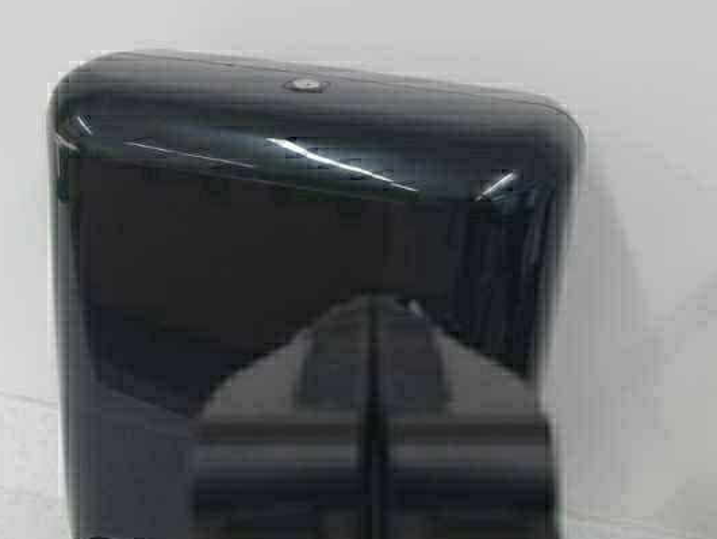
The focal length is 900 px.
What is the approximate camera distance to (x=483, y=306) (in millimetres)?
470

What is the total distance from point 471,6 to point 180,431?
1.037 ft

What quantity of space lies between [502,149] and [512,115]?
0.039 metres

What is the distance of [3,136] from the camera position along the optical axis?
683 mm

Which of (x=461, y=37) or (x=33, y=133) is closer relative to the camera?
(x=461, y=37)

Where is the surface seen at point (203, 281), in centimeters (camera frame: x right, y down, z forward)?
(-8.4, 0.6, 49.3)

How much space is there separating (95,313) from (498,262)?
0.233 metres

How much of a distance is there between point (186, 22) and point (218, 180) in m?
0.189

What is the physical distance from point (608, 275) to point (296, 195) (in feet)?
0.820

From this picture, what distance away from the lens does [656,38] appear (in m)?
0.547

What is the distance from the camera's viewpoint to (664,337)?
61.3 cm

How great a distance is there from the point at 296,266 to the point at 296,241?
0.013 metres

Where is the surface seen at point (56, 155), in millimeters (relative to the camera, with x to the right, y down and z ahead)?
(-168, -63, 505)

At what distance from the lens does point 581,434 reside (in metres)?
0.652

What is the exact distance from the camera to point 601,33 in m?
0.554

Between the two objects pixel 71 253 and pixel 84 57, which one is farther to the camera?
pixel 84 57

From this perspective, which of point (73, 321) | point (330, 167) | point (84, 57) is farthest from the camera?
point (84, 57)

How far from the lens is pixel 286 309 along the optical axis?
1.589ft

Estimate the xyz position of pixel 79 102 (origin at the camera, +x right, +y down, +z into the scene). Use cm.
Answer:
(-15.4, -9.2, 50.2)

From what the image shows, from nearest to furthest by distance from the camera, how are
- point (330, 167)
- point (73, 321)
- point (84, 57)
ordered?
1. point (330, 167)
2. point (73, 321)
3. point (84, 57)

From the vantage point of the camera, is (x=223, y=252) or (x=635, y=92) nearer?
(x=223, y=252)

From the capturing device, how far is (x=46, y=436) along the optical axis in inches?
30.78

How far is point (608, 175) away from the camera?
0.584 m
